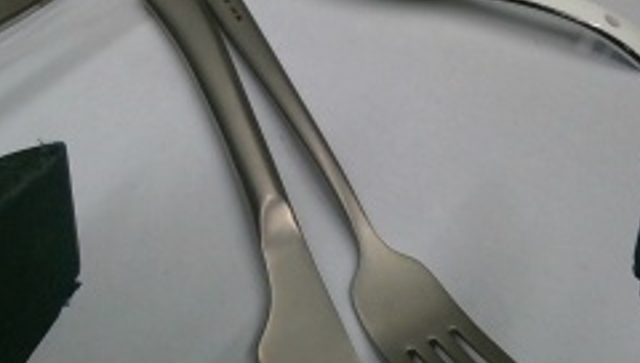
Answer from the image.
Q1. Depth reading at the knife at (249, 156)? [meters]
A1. 0.160

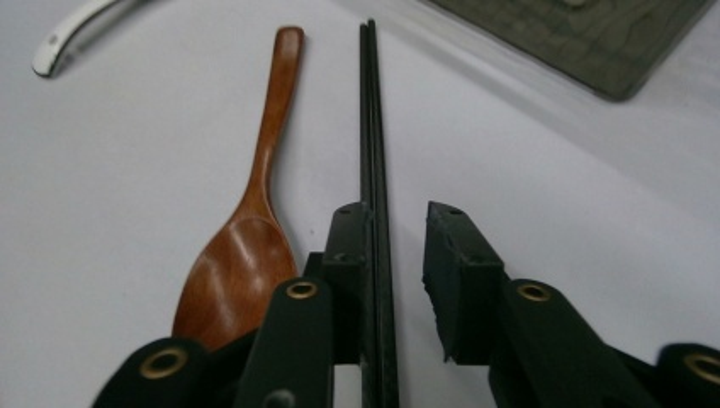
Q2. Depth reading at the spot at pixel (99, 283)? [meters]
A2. 0.146

